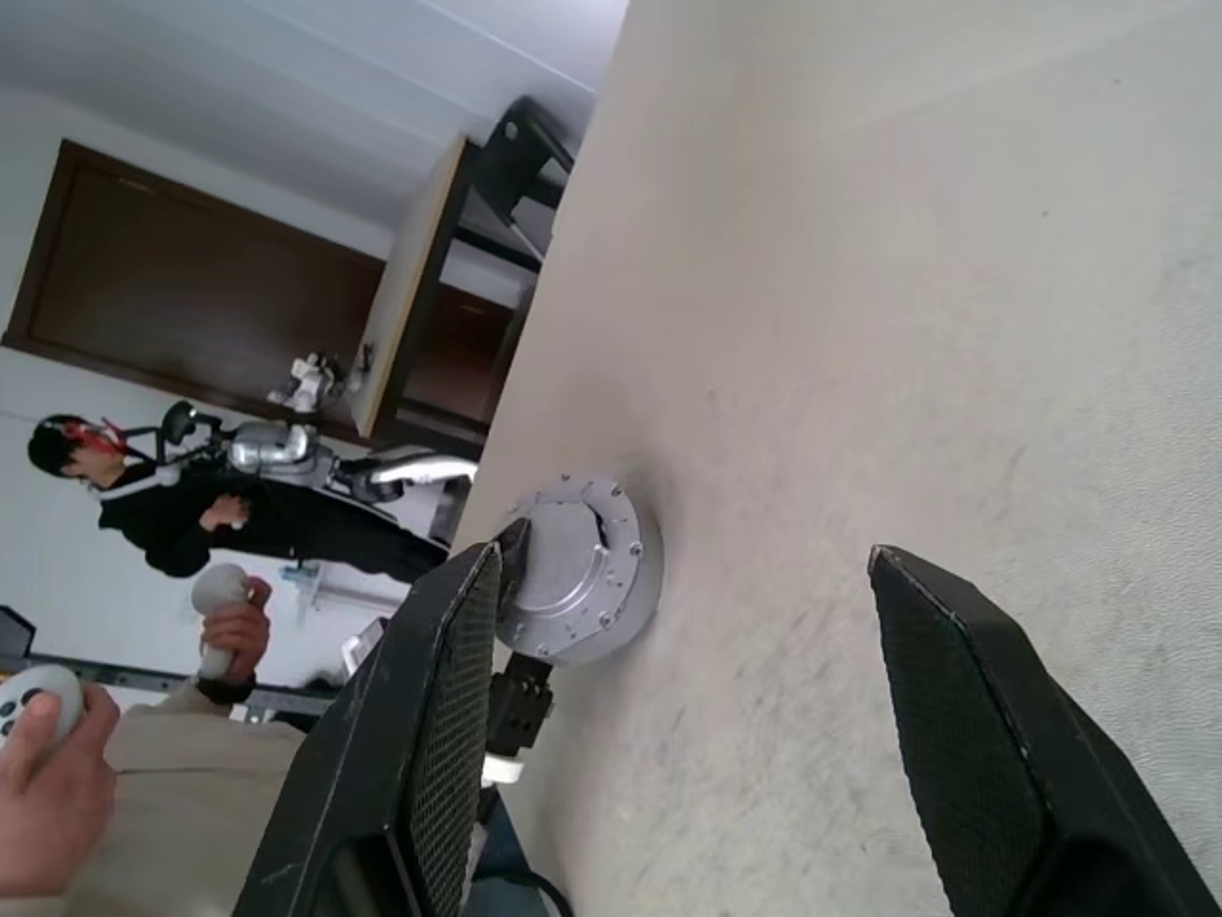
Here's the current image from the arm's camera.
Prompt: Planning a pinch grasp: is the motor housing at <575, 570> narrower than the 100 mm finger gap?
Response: yes

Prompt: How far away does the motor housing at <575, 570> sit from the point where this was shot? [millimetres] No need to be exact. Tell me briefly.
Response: The motor housing at <575, 570> sits about 352 mm away.

